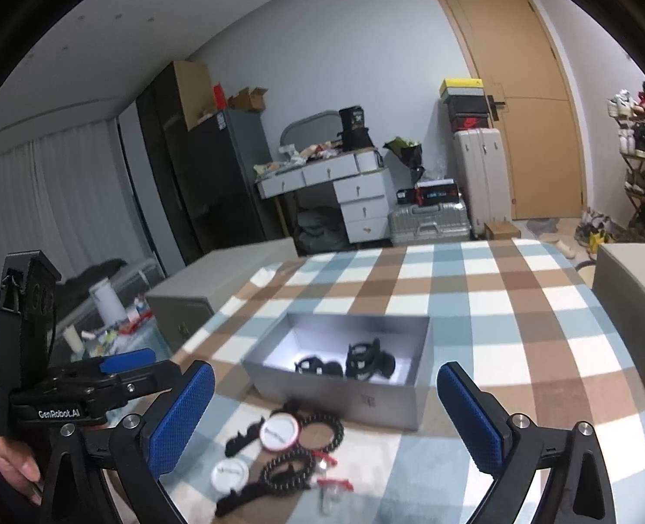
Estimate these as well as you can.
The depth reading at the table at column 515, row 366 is 21 cm.
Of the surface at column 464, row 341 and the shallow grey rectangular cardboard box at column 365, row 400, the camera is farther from the surface at column 464, row 341.
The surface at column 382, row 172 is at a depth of 173 cm.
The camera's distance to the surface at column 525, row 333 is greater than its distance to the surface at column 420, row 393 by 6 cm.
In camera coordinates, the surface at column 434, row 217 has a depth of 139 cm.
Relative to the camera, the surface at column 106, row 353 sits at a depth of 70 cm.
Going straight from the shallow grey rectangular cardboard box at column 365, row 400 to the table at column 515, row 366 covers 17 cm.
